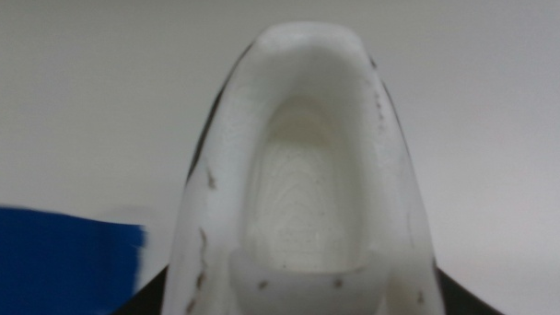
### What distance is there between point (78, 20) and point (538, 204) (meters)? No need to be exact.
The direct distance between point (78, 20) and point (538, 204) works out to 0.36 meters.

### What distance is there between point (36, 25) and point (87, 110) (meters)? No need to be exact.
The direct distance between point (36, 25) and point (87, 110) works out to 0.10 meters.

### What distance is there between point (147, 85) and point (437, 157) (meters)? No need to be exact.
The direct distance between point (147, 85) and point (437, 157) works out to 0.21 meters.

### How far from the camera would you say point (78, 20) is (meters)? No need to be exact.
The z-distance from the camera to point (78, 20) is 0.35 meters.

